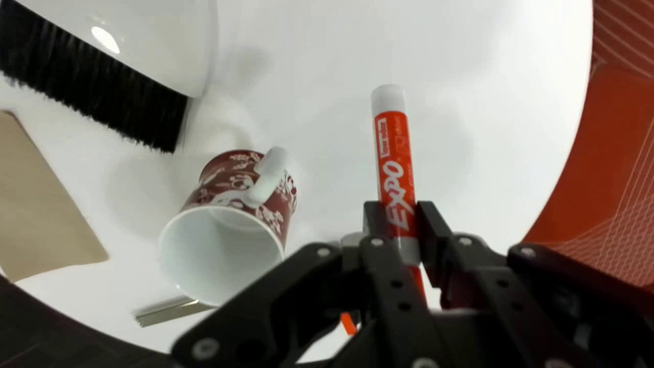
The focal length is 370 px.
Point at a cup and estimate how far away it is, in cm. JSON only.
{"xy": [221, 243], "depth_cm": 33.2}
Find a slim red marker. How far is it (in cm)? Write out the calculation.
Pixel: (394, 165)
Edges: (378, 193), (414, 190)
Span in pixels = √((414 − 378)² + (193 − 190)²) = 36 px
Real span ≈ 1.6 cm
Distance = focal length × real span / span in pixels = 370 × 1.6 / 36 = 16.4 cm
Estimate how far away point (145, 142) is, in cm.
30.9
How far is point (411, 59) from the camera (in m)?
0.284
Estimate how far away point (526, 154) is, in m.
0.325
